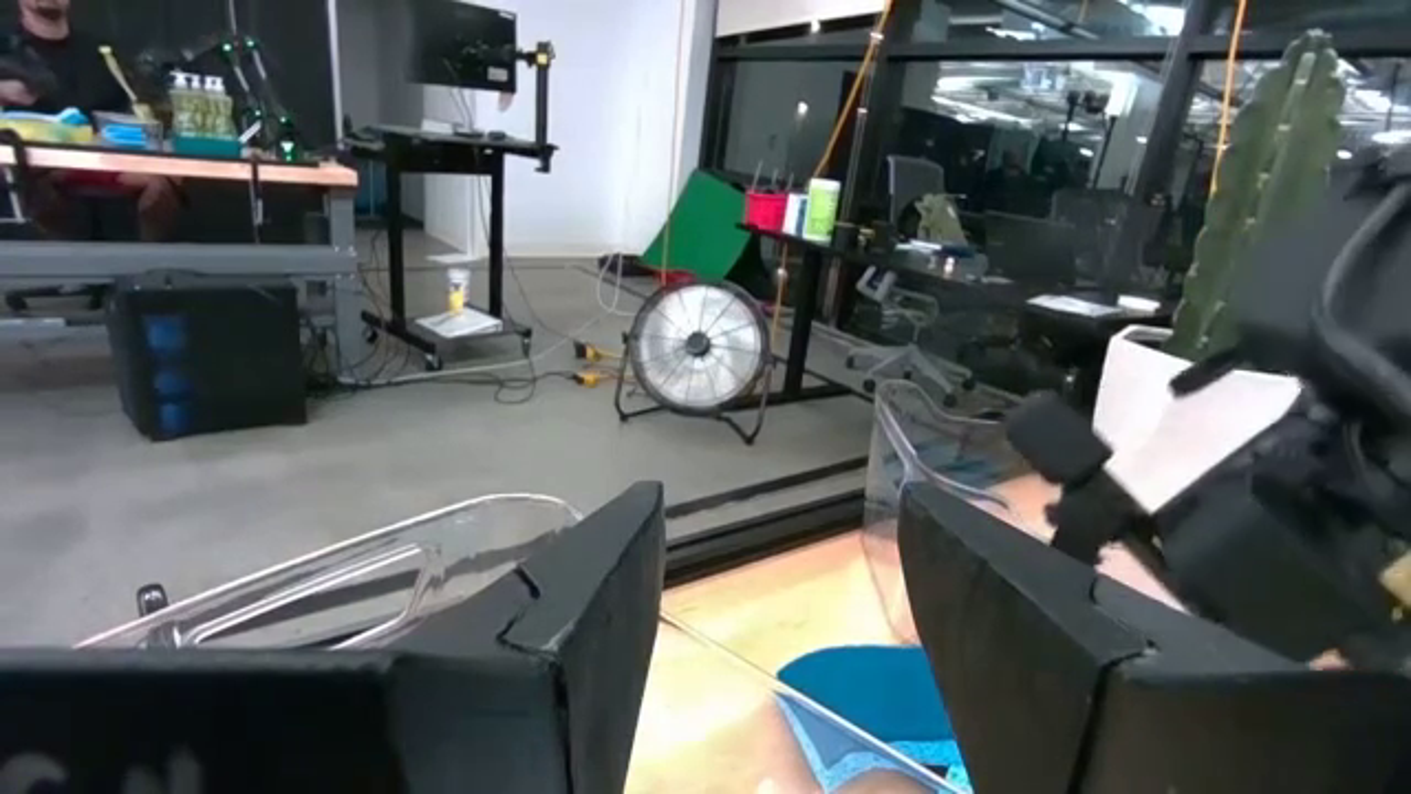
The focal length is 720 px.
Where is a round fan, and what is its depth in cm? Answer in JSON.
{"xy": [697, 340], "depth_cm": 240.3}
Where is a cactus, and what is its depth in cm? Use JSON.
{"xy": [1275, 162], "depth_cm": 49.3}
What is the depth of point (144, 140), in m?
1.736
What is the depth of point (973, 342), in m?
2.858
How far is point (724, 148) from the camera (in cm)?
437.3
